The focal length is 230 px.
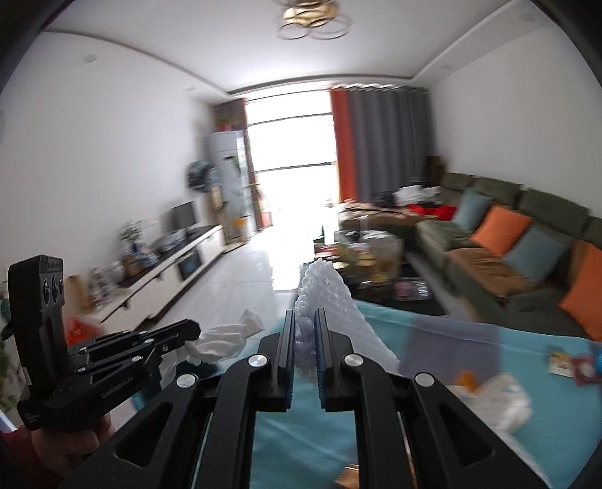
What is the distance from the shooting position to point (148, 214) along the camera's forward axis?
1.981m

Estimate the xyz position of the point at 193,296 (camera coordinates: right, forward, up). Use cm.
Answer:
(-106.8, 204.1, -34.5)

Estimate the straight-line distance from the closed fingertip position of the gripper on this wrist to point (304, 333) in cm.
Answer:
2.3

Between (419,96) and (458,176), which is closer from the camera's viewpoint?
(458,176)

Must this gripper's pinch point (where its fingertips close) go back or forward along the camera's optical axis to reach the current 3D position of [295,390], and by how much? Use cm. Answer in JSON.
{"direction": "forward", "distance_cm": 13.9}

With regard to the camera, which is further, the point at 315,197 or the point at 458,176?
the point at 315,197

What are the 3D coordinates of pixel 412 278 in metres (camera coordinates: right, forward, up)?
(0.552, 1.084, -0.089)

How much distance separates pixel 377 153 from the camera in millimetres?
3214

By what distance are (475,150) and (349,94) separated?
2.077 m

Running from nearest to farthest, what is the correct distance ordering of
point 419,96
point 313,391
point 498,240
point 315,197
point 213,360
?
point 213,360
point 313,391
point 498,240
point 419,96
point 315,197

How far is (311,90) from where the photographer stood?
300.4 centimetres

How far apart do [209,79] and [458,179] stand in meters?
3.394

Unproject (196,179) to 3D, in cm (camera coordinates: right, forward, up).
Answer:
(-144.7, 274.4, 108.7)

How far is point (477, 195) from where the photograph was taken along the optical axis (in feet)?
5.337

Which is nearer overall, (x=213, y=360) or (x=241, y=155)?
(x=213, y=360)

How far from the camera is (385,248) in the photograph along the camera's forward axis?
1.079 metres

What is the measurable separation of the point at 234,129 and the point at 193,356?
152.39 inches

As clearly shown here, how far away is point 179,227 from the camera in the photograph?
2.419m

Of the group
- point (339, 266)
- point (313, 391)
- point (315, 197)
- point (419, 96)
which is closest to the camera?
point (313, 391)

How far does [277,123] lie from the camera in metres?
3.490

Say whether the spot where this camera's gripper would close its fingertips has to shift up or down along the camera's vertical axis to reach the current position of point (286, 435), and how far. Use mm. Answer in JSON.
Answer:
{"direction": "down", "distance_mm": 161}

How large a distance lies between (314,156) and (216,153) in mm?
1660

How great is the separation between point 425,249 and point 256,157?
10.069 feet

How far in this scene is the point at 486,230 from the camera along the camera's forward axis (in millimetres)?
1394

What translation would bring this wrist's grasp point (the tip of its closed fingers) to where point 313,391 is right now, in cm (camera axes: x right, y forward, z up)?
(1.2, 13.6, -13.2)

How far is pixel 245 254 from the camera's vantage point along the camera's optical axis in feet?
9.781

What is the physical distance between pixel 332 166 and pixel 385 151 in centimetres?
100.1
